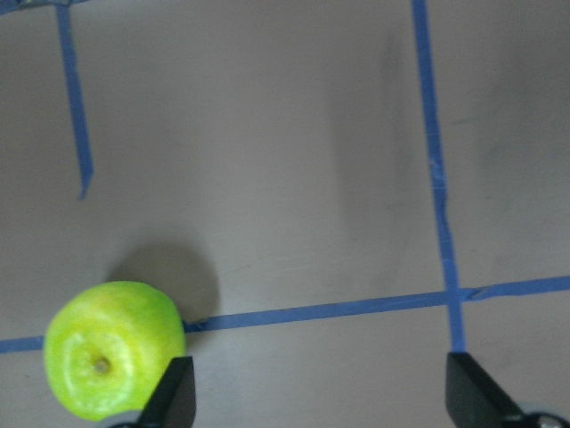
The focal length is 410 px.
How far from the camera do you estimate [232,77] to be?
0.281 m

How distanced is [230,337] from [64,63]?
0.223 m

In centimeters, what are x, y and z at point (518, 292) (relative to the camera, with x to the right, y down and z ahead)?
(16.3, 5.4, 29.0)

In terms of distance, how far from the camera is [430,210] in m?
0.286

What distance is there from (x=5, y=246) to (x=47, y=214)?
0.040 meters

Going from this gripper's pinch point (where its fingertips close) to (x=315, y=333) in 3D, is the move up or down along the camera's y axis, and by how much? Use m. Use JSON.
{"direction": "down", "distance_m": 0.027}

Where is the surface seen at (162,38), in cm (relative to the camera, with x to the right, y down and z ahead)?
(-8.4, -12.0, 28.0)

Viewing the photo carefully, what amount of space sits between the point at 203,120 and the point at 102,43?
0.283 ft

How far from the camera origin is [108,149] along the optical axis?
0.289 m

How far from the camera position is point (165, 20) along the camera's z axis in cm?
27.9

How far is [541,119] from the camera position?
0.914ft

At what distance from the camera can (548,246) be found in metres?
0.286

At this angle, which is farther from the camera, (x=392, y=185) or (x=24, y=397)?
(x=24, y=397)

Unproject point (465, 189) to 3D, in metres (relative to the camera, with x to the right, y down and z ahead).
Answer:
(0.123, -0.018, 0.284)

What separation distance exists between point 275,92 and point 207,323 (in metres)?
0.169

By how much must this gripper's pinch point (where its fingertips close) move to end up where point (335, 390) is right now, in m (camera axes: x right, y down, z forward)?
(0.023, 0.069, 0.139)

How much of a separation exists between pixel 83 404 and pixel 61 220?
0.126m

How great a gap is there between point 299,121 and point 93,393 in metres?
0.212

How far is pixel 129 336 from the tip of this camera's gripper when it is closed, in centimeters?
13.6

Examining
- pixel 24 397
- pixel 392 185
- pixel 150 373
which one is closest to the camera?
pixel 150 373

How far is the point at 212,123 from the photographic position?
28.4 cm

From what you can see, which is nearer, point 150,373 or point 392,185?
point 150,373

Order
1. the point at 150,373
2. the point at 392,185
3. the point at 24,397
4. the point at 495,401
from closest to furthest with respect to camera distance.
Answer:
the point at 495,401 → the point at 150,373 → the point at 392,185 → the point at 24,397

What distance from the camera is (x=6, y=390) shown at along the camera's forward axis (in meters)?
0.307

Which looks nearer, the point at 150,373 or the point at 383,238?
the point at 150,373

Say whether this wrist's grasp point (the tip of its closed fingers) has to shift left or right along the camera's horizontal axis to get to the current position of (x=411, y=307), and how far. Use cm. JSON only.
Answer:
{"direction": "right", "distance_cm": 7.7}

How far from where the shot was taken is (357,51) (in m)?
0.278
